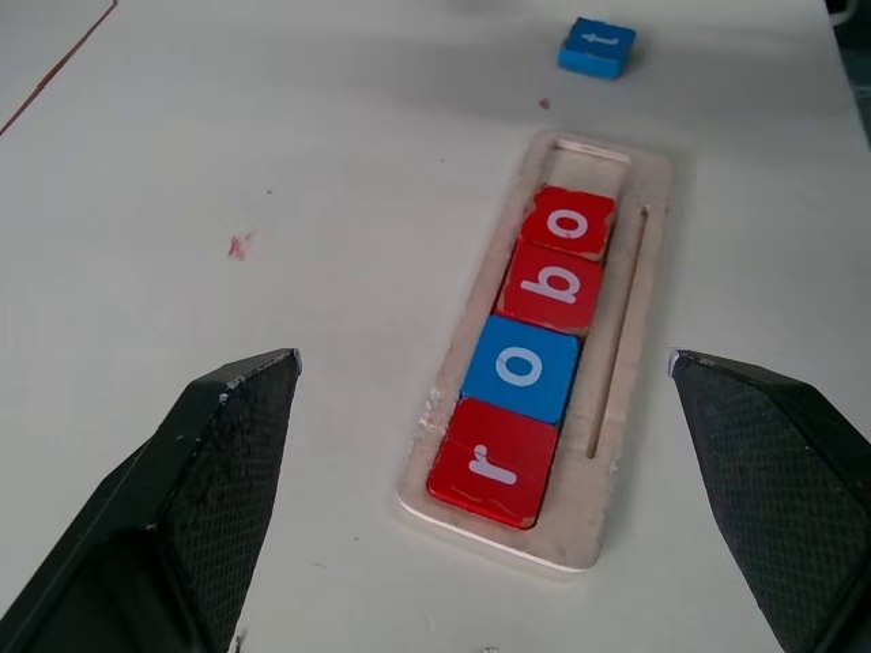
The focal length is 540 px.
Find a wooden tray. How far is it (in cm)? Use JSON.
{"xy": [618, 353], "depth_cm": 17.7}
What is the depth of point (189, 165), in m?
0.226
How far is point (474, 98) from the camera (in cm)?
24.5
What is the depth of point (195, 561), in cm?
6.3
